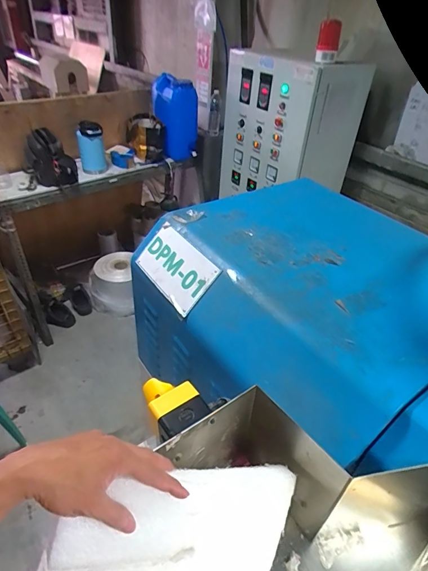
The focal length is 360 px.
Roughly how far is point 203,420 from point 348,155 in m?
1.886

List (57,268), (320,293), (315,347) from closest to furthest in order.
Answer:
(315,347)
(320,293)
(57,268)

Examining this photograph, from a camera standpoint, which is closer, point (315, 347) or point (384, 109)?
point (315, 347)

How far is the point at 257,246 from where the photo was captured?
2.647 feet

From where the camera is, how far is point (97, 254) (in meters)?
2.761

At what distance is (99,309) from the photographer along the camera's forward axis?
2319 mm

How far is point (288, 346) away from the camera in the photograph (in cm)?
62.0

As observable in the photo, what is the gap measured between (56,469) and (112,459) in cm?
5.7

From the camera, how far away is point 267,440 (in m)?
0.659

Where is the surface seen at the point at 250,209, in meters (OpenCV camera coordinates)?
(0.097, -0.201, 0.968)

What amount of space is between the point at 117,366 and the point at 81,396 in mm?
216

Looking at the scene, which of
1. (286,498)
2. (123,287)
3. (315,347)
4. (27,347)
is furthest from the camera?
(123,287)

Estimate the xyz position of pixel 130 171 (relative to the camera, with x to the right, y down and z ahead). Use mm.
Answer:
(-480, -654, 2089)

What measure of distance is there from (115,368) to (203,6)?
220.7 cm

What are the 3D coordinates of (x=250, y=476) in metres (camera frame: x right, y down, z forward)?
(0.051, 0.267, 0.509)

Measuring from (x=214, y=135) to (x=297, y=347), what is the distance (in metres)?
2.009

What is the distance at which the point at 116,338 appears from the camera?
2.071 m

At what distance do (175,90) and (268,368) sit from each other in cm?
192.8

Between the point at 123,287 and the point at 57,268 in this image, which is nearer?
the point at 123,287

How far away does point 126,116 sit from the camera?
2263 mm

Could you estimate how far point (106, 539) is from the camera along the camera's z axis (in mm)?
405

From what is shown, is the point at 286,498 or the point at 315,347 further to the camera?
the point at 315,347

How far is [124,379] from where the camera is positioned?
1821 mm
